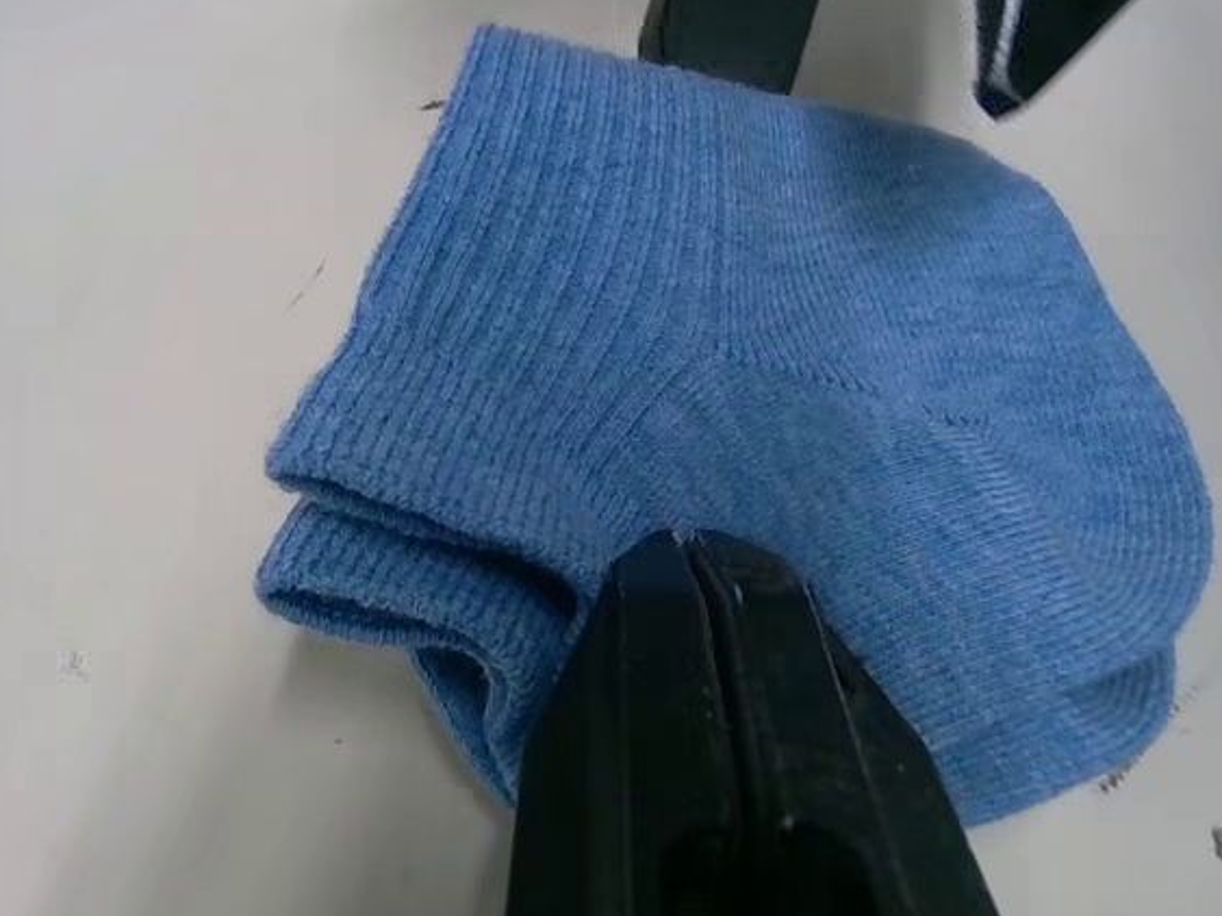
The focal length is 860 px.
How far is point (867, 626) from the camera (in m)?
0.089
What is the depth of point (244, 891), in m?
0.084
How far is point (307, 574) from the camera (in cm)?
7.7
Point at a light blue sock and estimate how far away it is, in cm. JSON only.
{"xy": [667, 298], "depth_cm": 10.7}
